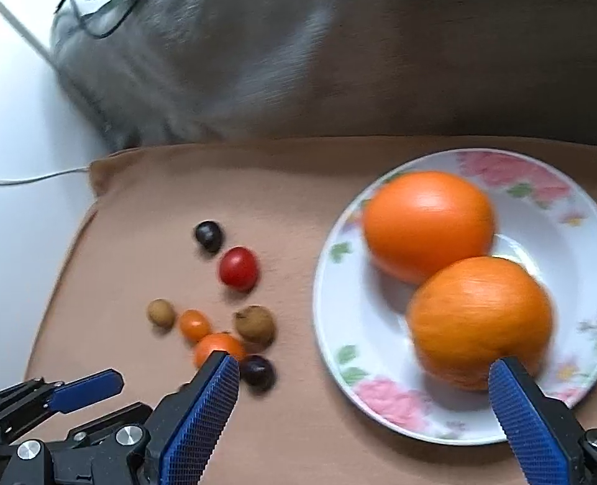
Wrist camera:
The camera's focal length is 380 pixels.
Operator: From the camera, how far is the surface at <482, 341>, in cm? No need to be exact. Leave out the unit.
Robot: 14
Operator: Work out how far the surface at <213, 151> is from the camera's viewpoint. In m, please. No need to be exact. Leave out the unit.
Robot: 0.41
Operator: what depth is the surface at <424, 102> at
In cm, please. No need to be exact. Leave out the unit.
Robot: 23
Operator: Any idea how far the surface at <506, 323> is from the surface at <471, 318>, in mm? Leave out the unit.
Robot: 15
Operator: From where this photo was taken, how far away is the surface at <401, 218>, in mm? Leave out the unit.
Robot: 193
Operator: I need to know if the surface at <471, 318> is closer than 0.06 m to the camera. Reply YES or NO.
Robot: NO
